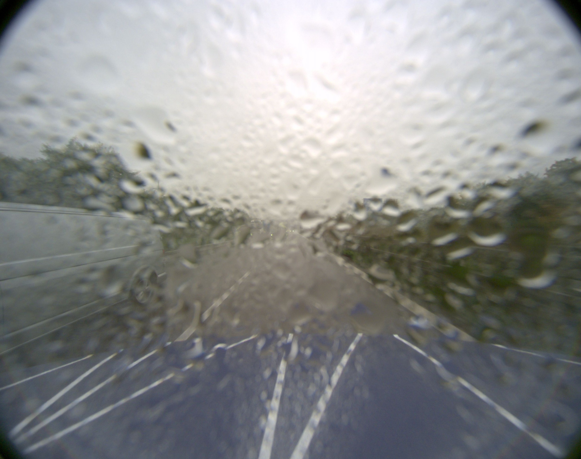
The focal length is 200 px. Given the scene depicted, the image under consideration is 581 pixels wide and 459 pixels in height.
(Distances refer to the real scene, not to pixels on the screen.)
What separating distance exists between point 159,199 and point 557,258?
120 feet

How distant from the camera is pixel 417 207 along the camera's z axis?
52661 mm

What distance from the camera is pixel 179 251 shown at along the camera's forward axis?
22.9 feet

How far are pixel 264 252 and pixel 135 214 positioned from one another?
84.8 feet

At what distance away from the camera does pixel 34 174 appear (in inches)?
624

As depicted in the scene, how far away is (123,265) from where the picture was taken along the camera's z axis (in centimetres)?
371

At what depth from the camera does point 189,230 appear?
35.0 metres

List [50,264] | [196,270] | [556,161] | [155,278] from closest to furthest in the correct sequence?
[50,264] < [155,278] < [196,270] < [556,161]

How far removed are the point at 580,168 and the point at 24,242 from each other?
128 ft

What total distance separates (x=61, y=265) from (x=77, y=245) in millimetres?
389

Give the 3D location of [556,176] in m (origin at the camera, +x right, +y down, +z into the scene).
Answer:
(30.18, -6.25, 23.20)

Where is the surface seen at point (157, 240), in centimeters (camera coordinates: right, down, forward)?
(-316, 21, 482)

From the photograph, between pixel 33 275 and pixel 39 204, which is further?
pixel 39 204

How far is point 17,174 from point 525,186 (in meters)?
49.5

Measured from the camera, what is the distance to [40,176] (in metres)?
16.0

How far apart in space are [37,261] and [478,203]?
4292 centimetres

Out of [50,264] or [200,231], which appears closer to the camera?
[50,264]

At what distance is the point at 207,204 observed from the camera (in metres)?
53.4

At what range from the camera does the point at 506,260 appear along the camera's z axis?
3525 mm

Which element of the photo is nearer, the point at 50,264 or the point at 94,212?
the point at 50,264

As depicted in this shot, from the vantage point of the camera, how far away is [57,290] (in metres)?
2.64

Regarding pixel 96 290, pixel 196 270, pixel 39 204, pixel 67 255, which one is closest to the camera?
pixel 67 255

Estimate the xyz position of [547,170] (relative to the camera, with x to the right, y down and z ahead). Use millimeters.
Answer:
(31964, -7585, 25466)
